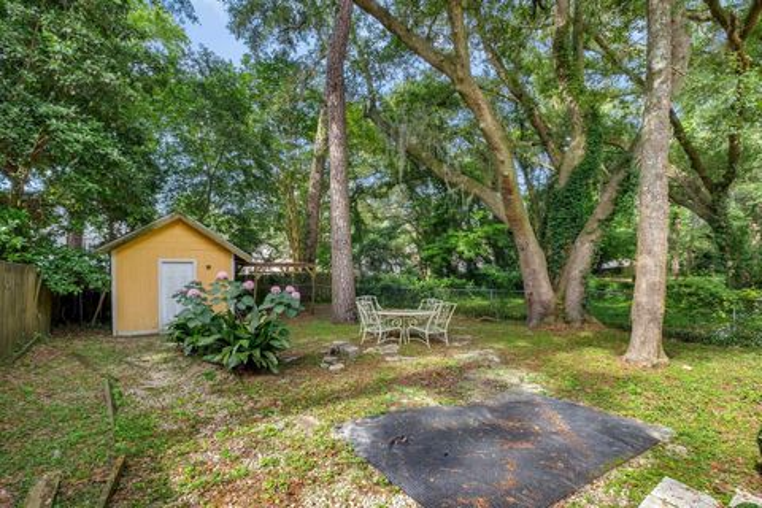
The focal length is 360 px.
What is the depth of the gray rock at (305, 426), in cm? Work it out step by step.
Edge pixels: (297, 415), (316, 430)
Real span: about 22.3 cm
Span in pixels = sqrt((316 - 297)^2 + (430 - 415)^2) = 24 px
Distance = focal length * real span / span in pixels = 360 * 22.3 / 24 = 334.5 cm
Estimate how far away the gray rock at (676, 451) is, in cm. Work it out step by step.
Edge pixels: (663, 447), (689, 452)
Real span: about 21.7 cm
Span in pixels = sqrt((689 - 663)^2 + (452 - 447)^2) = 26 px
Distance = focal length * real span / span in pixels = 360 * 21.7 / 26 = 300.5 cm
